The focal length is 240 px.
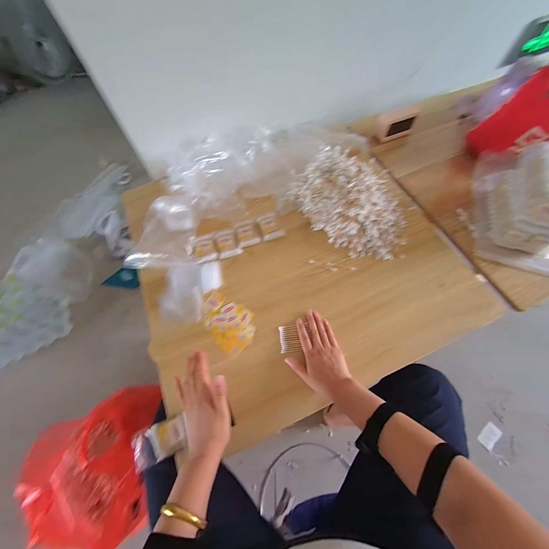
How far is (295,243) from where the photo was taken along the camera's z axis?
2.116ft

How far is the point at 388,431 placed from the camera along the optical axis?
0.355 metres

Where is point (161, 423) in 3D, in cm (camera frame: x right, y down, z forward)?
(-22.7, 29.8, 47.6)

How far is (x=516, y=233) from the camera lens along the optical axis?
0.605 meters

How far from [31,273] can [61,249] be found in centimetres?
18.9

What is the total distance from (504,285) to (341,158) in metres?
0.580

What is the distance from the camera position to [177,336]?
21.66 inches

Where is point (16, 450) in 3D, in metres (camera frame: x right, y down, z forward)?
(-1.320, 0.899, 1.220)

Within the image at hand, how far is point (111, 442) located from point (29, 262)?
868 millimetres

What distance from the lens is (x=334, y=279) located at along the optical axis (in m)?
0.614

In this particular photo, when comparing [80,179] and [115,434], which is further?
[80,179]

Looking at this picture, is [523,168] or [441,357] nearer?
[523,168]

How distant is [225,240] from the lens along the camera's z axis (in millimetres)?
638

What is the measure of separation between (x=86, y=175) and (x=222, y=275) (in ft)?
7.828

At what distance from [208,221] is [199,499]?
1.841 feet

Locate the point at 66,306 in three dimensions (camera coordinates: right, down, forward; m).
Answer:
(-0.991, 0.153, 1.138)

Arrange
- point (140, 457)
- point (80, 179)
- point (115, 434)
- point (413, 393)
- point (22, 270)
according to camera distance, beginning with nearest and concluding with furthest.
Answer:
1. point (140, 457)
2. point (413, 393)
3. point (115, 434)
4. point (22, 270)
5. point (80, 179)

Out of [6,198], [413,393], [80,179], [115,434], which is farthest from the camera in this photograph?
[80,179]

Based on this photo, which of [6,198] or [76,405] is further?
[6,198]

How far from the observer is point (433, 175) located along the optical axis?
2.822ft

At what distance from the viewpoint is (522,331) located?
4.310 feet

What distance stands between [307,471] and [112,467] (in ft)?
2.101

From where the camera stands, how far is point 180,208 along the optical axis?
66.9cm
